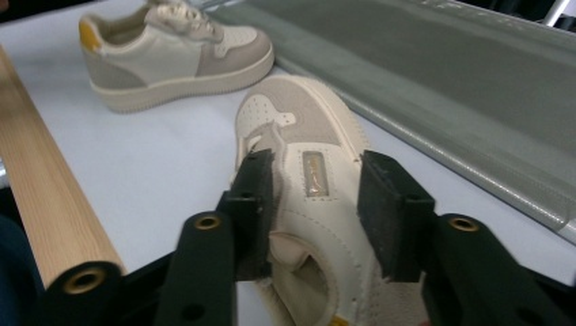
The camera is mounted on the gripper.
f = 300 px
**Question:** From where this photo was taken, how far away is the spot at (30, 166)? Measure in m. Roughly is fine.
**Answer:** Approximately 0.24m.

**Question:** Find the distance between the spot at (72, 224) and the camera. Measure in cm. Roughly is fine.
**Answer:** Approximately 21cm.

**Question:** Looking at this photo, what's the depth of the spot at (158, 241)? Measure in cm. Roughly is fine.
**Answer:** Approximately 18cm.

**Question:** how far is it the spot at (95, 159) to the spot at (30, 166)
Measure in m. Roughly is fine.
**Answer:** Approximately 0.07m.

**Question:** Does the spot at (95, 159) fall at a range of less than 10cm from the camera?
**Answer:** No.

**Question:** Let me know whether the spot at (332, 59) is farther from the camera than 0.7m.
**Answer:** No.

